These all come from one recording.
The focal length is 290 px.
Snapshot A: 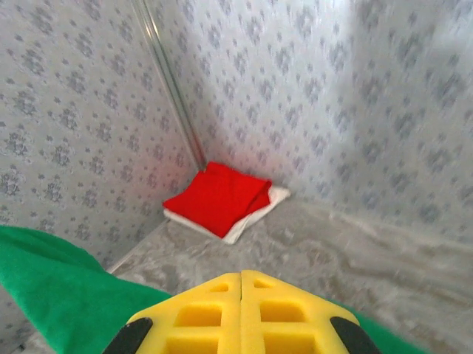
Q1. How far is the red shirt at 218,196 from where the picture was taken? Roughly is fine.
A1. 823 millimetres

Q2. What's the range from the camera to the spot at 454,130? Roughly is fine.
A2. 472 millimetres

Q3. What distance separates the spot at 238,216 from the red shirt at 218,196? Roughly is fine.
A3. 119 millimetres

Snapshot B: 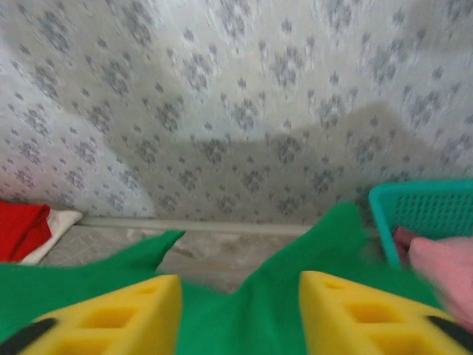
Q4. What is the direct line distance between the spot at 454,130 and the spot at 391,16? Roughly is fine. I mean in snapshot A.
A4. 211 millimetres

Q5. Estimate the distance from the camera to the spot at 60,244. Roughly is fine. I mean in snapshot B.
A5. 567 millimetres

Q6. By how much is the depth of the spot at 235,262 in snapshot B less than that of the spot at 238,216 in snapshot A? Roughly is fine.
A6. 236 millimetres

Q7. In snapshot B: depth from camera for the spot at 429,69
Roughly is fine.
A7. 330 millimetres

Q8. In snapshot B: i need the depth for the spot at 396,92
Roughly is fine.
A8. 354 millimetres

